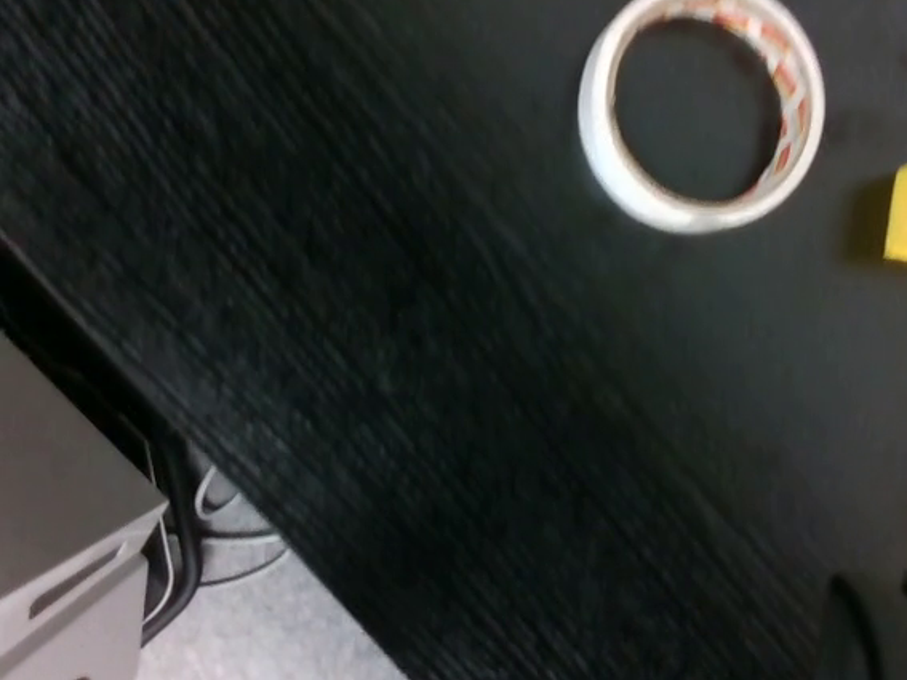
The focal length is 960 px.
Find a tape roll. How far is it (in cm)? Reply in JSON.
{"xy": [730, 4], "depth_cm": 38.7}
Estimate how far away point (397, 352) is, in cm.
36.4
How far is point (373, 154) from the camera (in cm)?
35.9
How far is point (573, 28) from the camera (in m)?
0.384
